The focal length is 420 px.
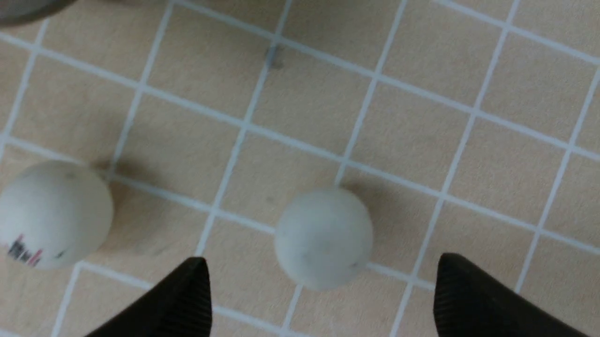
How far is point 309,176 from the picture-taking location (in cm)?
19.1

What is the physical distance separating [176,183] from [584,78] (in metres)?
0.192

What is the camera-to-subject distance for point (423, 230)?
0.195 meters

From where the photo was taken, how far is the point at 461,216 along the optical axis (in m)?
0.196

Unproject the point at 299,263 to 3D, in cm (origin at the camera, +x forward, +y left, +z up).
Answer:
(15.8, 0.4, -3.3)

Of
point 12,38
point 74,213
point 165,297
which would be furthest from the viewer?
point 12,38

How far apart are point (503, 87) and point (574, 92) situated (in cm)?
3.4

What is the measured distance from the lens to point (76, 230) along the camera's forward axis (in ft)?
0.505

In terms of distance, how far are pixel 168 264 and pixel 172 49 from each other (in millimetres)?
95

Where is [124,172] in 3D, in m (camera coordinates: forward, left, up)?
(0.187, 0.081, 0.002)

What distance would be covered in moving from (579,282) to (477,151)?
0.079 meters

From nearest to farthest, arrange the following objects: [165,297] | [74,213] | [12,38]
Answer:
[165,297]
[74,213]
[12,38]

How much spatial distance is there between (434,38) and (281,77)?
0.071 metres

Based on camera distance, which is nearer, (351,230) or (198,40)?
(351,230)

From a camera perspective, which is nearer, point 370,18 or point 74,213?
point 74,213

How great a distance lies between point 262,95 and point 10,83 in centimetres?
10.8

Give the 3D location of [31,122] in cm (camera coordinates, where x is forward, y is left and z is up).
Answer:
(18.4, 12.0, 2.3)

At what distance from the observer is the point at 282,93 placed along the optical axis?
189 millimetres

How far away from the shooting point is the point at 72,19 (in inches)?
7.21

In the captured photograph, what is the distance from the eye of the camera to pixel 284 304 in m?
0.193

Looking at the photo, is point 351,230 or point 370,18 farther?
point 370,18

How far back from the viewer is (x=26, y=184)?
0.151 meters

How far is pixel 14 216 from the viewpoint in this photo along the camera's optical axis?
0.147 metres
